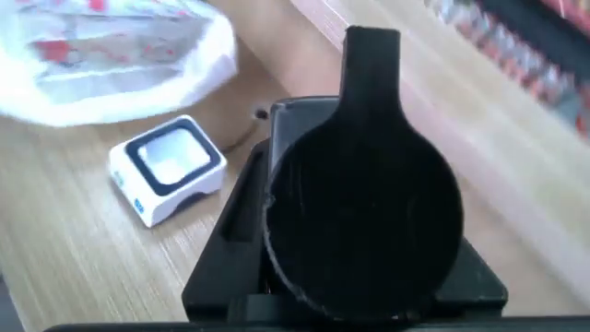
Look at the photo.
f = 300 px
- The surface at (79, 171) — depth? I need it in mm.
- 371 mm
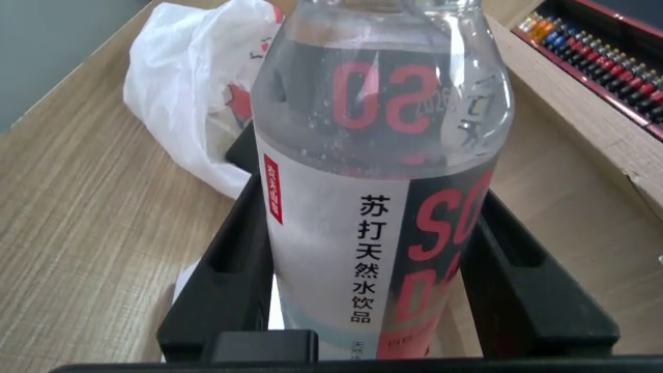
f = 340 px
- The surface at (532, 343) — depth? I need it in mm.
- 66 mm
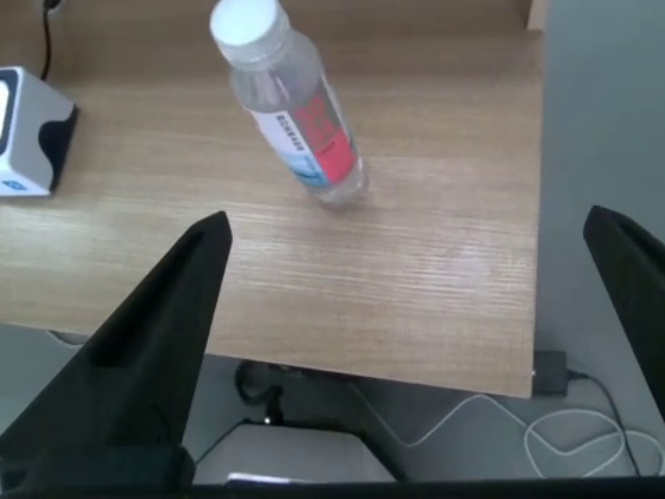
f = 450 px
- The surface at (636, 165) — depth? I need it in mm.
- 1046 mm
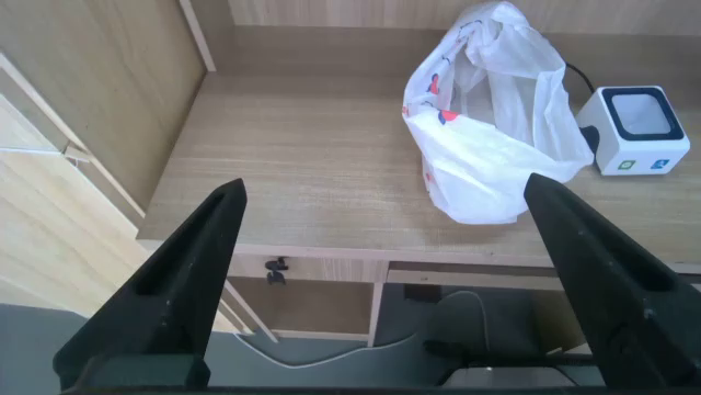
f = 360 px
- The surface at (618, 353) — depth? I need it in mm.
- 83 mm
